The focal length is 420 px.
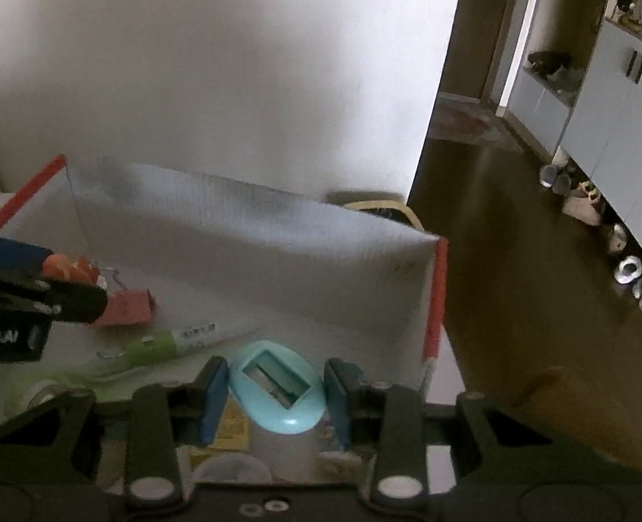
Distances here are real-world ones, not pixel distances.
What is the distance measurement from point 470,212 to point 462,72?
128.5 cm

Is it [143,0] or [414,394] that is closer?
[414,394]

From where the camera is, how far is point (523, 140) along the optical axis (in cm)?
230.4

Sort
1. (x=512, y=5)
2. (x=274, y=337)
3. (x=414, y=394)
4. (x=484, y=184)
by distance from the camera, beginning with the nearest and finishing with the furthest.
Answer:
(x=414, y=394) → (x=274, y=337) → (x=484, y=184) → (x=512, y=5)

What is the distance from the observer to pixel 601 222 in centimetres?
173.1

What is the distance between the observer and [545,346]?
4.116 ft

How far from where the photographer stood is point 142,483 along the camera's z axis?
0.193ft

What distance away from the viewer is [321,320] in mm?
306

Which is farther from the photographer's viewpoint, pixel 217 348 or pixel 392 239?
pixel 217 348

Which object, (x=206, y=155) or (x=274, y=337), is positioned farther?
(x=206, y=155)

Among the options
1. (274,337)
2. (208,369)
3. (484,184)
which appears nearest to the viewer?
(208,369)

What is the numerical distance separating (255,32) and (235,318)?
2.582 feet

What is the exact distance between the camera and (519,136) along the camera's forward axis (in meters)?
2.341

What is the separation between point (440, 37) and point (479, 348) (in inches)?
35.15

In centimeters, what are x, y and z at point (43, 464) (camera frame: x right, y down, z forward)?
(-4.8, 3.6, 5.6)

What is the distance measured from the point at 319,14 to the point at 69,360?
0.869m

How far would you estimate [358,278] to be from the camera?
27.0cm

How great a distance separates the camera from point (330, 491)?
0.061m

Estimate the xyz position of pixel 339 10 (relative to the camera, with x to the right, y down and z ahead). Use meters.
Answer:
(0.053, -0.562, 0.826)

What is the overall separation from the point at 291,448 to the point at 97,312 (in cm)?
14.0

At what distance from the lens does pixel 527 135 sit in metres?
2.273

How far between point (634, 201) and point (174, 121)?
1.822 meters

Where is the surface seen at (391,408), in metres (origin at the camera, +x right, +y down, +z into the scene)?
(0.017, 0.035, 0.095)
